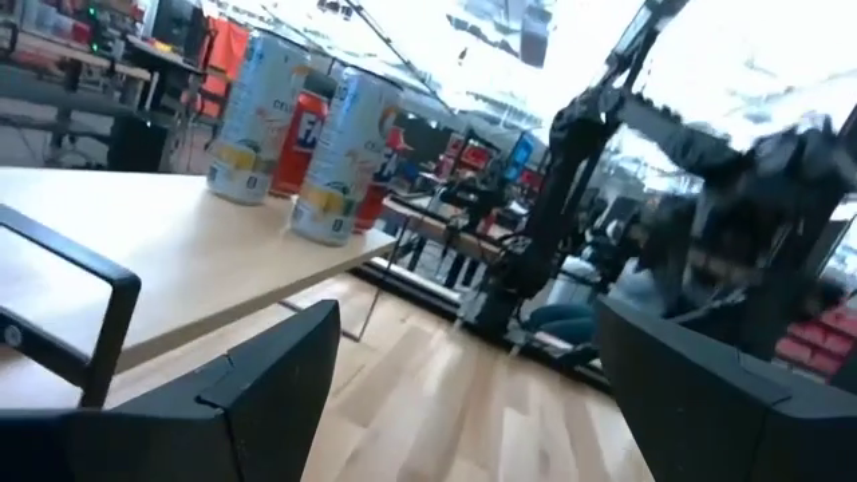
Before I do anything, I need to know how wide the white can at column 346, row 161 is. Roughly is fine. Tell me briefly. Just about 2 inches.
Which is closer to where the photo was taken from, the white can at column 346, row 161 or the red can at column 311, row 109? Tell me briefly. Should be the white can.
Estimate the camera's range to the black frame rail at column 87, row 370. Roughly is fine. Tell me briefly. 6 inches.
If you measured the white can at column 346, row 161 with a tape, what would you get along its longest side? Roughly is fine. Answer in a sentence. It measures roughly 6 inches.
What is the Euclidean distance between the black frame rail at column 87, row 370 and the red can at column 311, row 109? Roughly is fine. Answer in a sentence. I get 15 inches.
